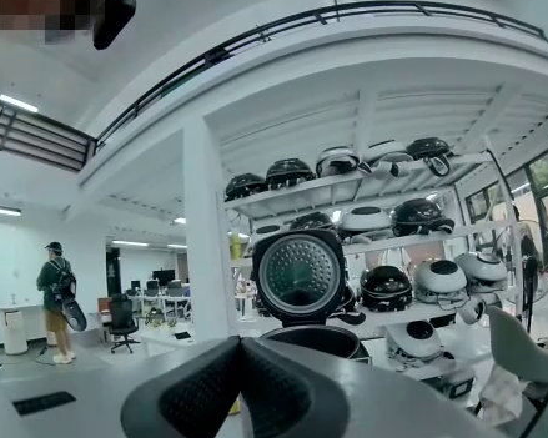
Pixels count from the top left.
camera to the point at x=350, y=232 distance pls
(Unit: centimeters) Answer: around 114.8 centimeters
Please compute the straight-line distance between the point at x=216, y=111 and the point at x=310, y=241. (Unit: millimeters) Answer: around 1425 millimeters
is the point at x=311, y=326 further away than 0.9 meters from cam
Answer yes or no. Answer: no
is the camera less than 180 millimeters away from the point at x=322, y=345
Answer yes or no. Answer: no
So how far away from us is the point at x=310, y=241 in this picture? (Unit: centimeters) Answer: around 54.9 centimeters
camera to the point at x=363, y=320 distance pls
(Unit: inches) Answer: around 35.5 inches
